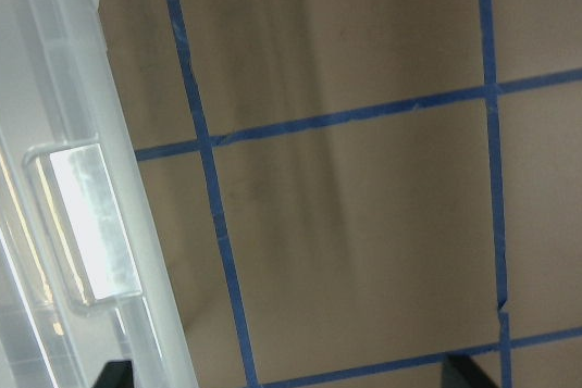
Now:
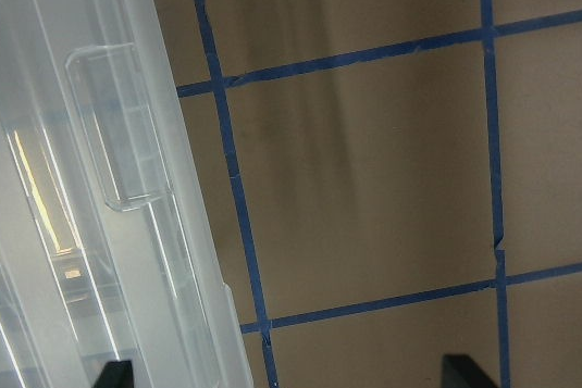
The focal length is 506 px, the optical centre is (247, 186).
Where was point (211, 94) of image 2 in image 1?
[197, 152]
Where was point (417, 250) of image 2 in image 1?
[416, 313]
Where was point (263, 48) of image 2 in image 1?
[253, 106]
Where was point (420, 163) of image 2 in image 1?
[419, 224]
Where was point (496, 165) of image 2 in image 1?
[500, 226]
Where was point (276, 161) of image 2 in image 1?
[267, 222]
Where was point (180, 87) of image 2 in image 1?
[162, 147]
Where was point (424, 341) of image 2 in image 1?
out of view
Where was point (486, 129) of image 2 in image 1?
[489, 189]
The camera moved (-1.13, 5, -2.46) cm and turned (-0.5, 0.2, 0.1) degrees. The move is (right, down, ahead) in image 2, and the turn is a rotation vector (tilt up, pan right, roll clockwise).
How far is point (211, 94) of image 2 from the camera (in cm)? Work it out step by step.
In image 1: (197, 152)
Lens distortion: small
Corrected for the turn = (197, 152) rotated by (0.5, -0.2, -0.1) degrees = (195, 148)
Shift in y = 148 - 94 = 54 px
Pixels from centre = 148 - 186 = -38 px
Depth = (focal length * move down - pixels from centre * move ahead) / shift = (506 * 5 - (-38) * (-2.46)) / 54 = (2530 - 93.48) / 54 = 2436.52 / 54 = 45.1 cm
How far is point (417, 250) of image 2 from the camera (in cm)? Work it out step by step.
In image 1: (416, 313)
Lens distortion: small
Corrected for the turn = (416, 313) rotated by (0.5, -0.2, -0.1) degrees = (414, 308)
Shift in y = 308 - 250 = 58 px
Pixels from centre = 308 - 186 = 122 px
Depth = (focal length * move down - pixels from centre * move ahead) / shift = (506 * 5 - 122 * (-2.46)) / 58 = (2530 - (-300.12)) / 58 = 2830.12 / 58 = 48.8 cm
